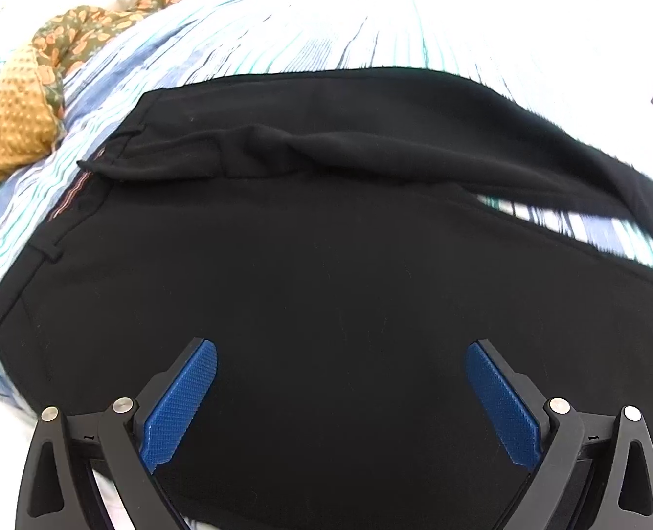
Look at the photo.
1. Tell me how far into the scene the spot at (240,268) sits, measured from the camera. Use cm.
15.6 cm.
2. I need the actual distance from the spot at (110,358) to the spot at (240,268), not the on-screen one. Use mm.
90 mm.
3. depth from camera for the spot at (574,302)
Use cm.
13.8 cm.
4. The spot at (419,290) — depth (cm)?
14.7 cm.
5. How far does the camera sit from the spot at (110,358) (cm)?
12.4 cm.
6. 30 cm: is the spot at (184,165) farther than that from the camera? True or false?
False.
